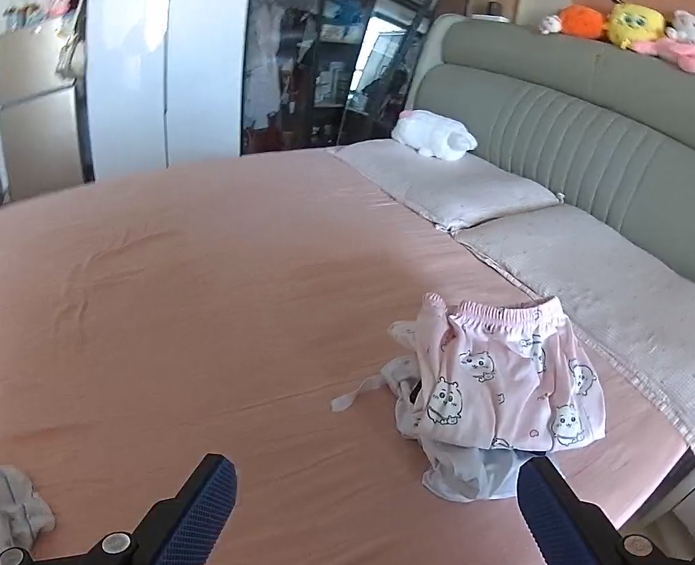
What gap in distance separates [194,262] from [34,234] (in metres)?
0.55

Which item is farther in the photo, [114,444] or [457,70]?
[457,70]

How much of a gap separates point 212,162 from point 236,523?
1.18 m

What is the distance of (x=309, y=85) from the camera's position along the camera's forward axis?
2.07m

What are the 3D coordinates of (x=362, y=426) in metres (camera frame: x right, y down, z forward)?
(0.017, 0.169, 0.465)

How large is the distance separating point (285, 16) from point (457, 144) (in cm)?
131.4

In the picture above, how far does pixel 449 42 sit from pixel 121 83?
1.47m

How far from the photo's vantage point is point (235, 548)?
12.69 inches

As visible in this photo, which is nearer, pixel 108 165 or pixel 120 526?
pixel 120 526

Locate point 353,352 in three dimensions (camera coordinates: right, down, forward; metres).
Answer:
(0.008, 0.099, 0.578)

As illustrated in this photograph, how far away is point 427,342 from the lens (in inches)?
14.54

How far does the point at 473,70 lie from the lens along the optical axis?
4.342ft

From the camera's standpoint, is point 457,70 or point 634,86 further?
point 457,70

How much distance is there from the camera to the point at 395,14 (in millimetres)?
1935

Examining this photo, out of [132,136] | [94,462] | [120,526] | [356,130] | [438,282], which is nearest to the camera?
[120,526]

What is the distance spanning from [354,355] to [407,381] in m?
0.13

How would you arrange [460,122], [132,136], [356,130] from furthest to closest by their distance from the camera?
[356,130] > [132,136] > [460,122]

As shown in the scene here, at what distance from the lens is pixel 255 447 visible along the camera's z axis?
42.8cm

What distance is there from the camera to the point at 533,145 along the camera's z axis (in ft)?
3.59

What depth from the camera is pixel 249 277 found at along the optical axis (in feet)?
2.35

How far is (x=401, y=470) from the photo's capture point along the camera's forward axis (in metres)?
0.41

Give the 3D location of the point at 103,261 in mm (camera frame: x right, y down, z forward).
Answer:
(-500, -60, 739)

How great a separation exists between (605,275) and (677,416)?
0.35 meters
